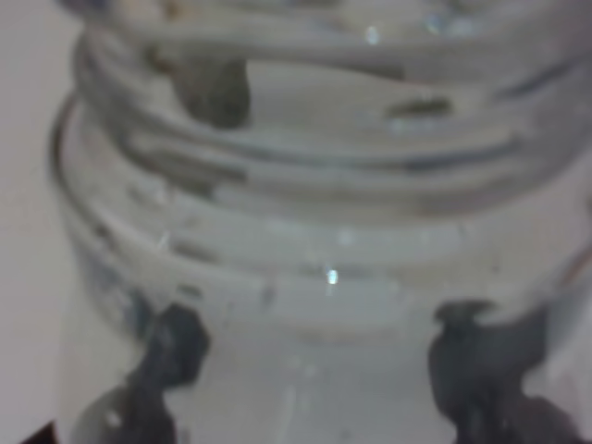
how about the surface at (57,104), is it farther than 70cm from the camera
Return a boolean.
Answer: false
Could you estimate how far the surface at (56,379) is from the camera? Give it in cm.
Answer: Roughly 18.0cm from the viewpoint.
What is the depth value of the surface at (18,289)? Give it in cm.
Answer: Somewhere near 20.8cm.
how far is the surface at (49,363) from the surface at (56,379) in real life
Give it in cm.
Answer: About 0.7cm, straight-line.
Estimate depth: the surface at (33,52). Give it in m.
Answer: 0.331m, roughly.
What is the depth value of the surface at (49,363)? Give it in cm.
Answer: Maybe 18.5cm.
